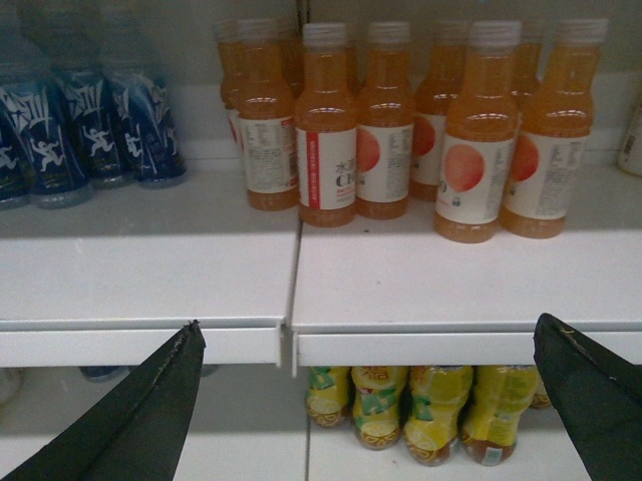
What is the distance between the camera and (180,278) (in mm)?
360

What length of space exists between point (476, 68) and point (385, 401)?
14.14 inches

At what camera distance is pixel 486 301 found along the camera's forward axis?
1.097ft

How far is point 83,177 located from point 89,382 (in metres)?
0.34

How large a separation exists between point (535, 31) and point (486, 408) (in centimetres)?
45.2

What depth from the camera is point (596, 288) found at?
0.35m

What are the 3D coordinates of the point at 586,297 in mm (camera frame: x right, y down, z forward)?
(214, 37, 337)

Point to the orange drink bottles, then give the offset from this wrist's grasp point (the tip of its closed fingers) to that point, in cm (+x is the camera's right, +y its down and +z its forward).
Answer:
(326, 140), offset (-1.3, -13.0, 28.6)

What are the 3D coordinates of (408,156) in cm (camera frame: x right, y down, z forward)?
(8.2, -10.1, 42.3)

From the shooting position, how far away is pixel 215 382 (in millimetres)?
628

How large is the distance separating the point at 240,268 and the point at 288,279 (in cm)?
4.9

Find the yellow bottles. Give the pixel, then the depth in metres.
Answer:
(431,411), 0.449 metres

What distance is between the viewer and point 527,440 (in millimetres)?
530

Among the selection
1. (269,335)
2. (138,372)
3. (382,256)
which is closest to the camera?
(138,372)

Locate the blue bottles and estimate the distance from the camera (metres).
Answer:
(91, 124), 0.497 metres

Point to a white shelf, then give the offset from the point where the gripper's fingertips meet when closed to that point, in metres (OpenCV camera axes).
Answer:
(401, 291), offset (0.052, 0.011, 0.247)

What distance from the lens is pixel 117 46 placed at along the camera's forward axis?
0.46 m

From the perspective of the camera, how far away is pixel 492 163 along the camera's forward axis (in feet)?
1.18

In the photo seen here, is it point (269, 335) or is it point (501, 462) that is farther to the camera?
point (501, 462)

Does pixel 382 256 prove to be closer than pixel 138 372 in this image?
No

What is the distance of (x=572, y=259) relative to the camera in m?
0.38
